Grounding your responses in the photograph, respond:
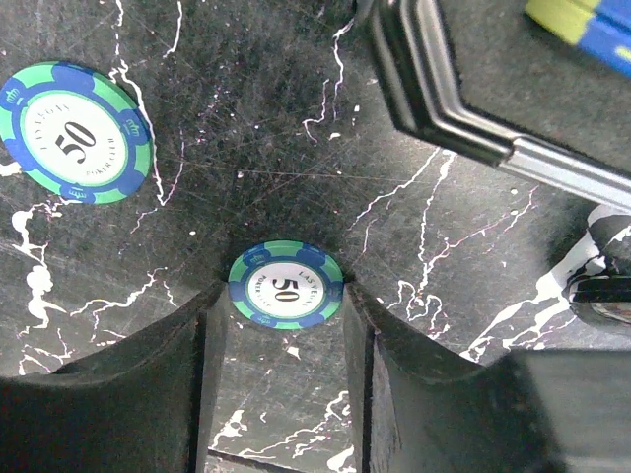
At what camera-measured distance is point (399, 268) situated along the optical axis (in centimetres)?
14.5

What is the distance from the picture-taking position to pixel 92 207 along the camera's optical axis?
130 mm

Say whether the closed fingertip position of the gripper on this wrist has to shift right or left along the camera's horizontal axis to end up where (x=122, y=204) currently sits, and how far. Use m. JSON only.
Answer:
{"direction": "left", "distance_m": 0.048}

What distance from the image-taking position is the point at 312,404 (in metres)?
0.20

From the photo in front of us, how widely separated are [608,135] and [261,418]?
18.9cm

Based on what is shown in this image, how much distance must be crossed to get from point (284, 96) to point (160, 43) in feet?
0.10

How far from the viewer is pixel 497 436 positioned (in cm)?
4.2

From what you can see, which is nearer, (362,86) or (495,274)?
(362,86)

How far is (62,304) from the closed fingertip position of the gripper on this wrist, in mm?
84

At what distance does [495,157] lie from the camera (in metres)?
0.06

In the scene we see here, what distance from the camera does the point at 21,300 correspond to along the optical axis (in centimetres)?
15.5

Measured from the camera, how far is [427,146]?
11.8 cm

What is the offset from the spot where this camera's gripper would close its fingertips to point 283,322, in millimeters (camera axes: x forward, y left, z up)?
(9, 1, -13)

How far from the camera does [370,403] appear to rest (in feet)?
0.31

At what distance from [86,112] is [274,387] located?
134 mm

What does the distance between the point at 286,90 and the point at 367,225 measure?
0.159ft

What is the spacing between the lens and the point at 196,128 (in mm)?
114

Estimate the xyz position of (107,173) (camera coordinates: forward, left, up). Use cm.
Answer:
(12.0, 5.9, 1.8)

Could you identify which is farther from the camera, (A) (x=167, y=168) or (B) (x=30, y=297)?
(B) (x=30, y=297)

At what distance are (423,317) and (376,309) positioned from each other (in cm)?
5.5

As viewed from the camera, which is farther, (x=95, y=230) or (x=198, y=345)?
(x=95, y=230)

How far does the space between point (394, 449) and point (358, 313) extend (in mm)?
43

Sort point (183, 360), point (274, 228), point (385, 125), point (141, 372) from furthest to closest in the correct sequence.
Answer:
point (274, 228) > point (385, 125) > point (183, 360) > point (141, 372)

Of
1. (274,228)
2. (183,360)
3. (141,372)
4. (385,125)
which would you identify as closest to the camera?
(141,372)

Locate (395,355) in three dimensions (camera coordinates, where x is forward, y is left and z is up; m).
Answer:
(0.081, -0.015, -0.022)

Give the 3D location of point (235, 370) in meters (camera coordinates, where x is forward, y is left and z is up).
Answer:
(0.181, 0.034, -0.057)

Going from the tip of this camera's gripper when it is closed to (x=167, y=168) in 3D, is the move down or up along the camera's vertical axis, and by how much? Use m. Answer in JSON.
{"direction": "up", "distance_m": 0.039}
